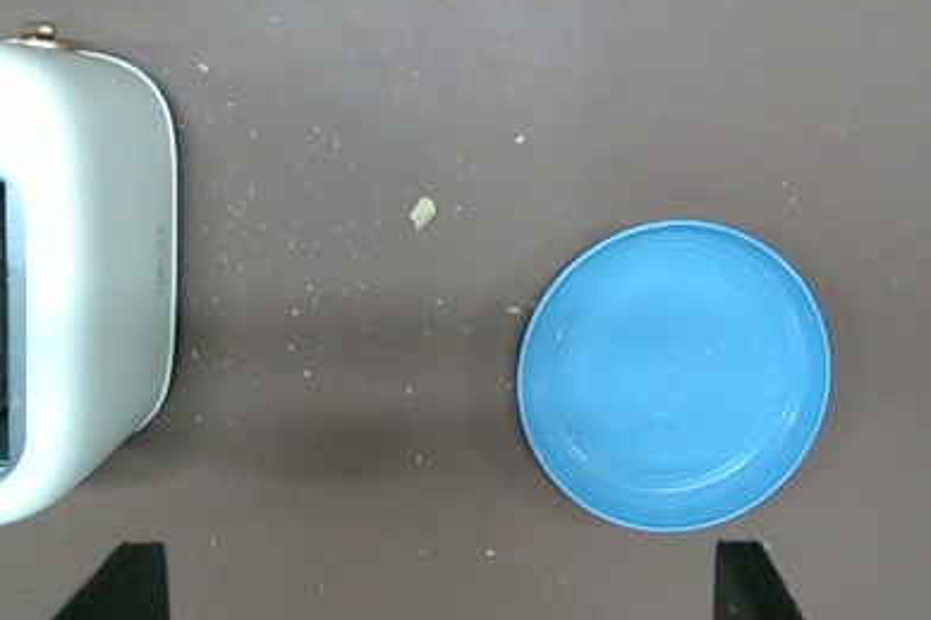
If the gripper is at the image centre, which way, left or right, must it move in the image to reach the blue plate seen at (x=673, y=374)?

right

If you counted objects on each side of the photo's vertical midline, which side's count, left or right, would include the white toaster?

left

If I add a logo on one half, which half keeps it off the white toaster, left or right?

right

